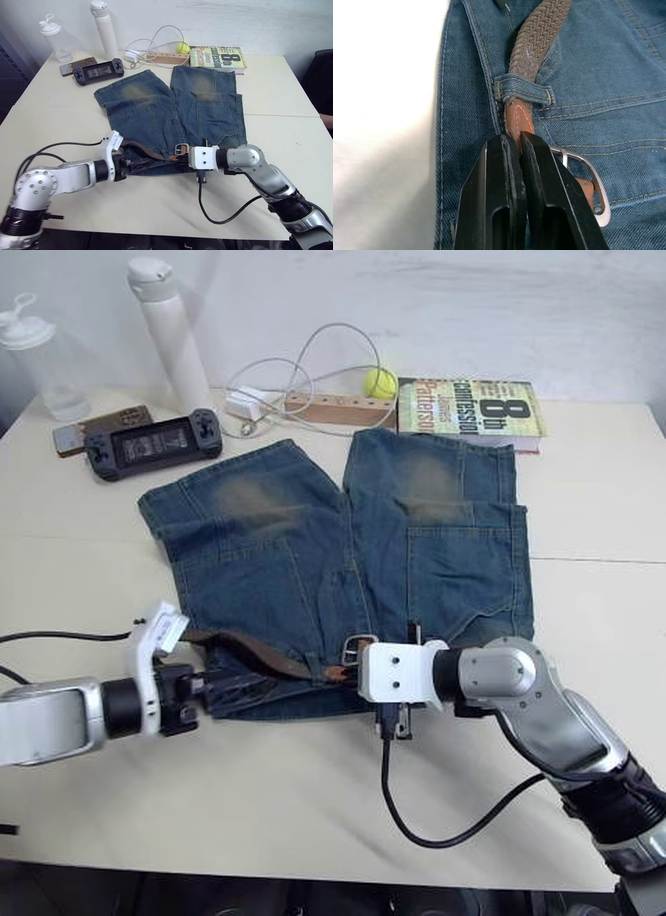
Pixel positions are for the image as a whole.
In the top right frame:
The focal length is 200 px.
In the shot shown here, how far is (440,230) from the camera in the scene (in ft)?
0.30

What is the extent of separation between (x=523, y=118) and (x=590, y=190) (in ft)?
0.16

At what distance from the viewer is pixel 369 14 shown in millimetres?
128

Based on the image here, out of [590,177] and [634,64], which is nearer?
[590,177]

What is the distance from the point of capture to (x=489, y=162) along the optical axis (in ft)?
0.23

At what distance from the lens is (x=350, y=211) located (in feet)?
0.28

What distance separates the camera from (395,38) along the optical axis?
0.412ft

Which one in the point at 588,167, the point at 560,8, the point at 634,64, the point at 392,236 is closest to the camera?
the point at 392,236

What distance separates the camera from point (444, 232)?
0.295 ft

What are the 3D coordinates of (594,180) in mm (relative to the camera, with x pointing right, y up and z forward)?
(50, -30, 106)

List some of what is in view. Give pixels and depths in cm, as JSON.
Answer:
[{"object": "belt", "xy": [537, 36], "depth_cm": 12.8}, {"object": "buckle", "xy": [590, 177], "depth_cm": 11.1}]

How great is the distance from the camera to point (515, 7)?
150 millimetres

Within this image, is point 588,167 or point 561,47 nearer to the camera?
point 588,167

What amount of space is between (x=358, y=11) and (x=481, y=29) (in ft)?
0.26

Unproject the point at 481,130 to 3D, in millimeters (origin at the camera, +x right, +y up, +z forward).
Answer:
(-10, -4, 109)

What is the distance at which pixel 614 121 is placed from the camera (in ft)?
0.47

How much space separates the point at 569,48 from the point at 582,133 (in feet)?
0.25

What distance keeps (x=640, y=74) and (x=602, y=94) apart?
0.07 metres
